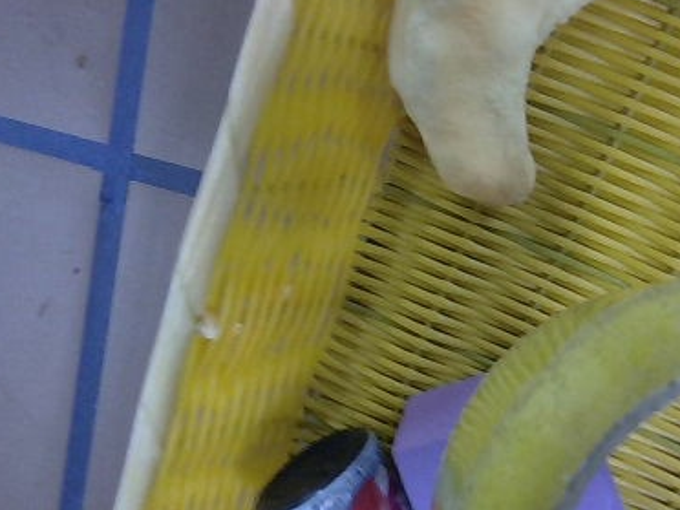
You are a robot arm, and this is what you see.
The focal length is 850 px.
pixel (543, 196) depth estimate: 28.4 cm.
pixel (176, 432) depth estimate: 25.6 cm.
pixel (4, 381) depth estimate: 35.2 cm.
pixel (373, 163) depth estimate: 28.8 cm.
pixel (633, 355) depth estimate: 12.5 cm.
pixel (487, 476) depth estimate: 12.8 cm.
